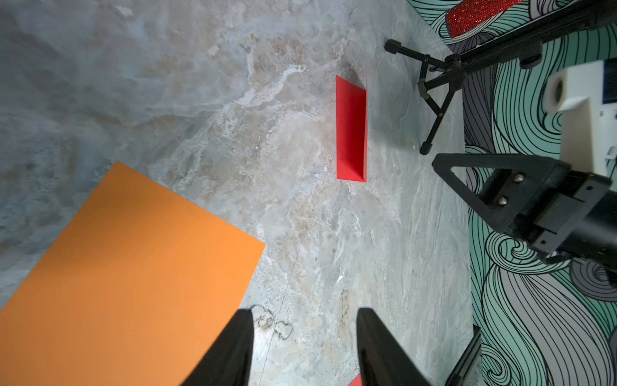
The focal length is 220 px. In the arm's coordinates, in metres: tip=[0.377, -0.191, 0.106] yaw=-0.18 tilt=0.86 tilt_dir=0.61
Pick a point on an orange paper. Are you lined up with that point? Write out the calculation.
Orange paper: pixel (116, 314)
Spot straight below the gripper: (225, 274)
Offset right in the picture ≈ -0.066 m
Offset up in the picture ≈ -0.012 m
Picture right, in the arm's axes = (cos(yaw), sin(yaw)) = (cos(-0.18), sin(-0.18)) = (0.984, -0.179)
Picture up, in the arm's axes = (-sin(yaw), cos(yaw)) = (0.179, 0.984)
Move = offset right × picture right + offset up × picture up = -0.066 × (0.984, -0.179) + (-0.012) × (0.179, 0.984) = (-0.067, 0.000) m
Target = tip + move = (0.377, -0.191) + (-0.067, 0.000) = (0.310, -0.191) m
Distance to move = √((-0.067)² + 0.000²) = 0.067 m
Lined up (within 0.02 m)? 0.067 ≥ 0.02, so no
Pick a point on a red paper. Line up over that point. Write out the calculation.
Red paper: pixel (352, 126)
Spot straight below the gripper: (225, 274)
Offset right in the picture ≈ 0.156 m
Offset up in the picture ≈ 0.152 m
Picture right, in the arm's axes = (cos(yaw), sin(yaw)) = (cos(-0.18), sin(-0.18)) = (0.984, -0.179)
Picture up, in the arm's axes = (-sin(yaw), cos(yaw)) = (0.179, 0.984)
Move = offset right × picture right + offset up × picture up = 0.156 × (0.984, -0.179) + 0.152 × (0.179, 0.984) = (0.181, 0.122) m
Target = tip + move = (0.377, -0.191) + (0.181, 0.122) = (0.558, -0.069) m
Distance to move = √(0.181² + 0.122²) = 0.218 m
Lined up to begin with (within 0.02 m)? 0.218 ≥ 0.02, so no
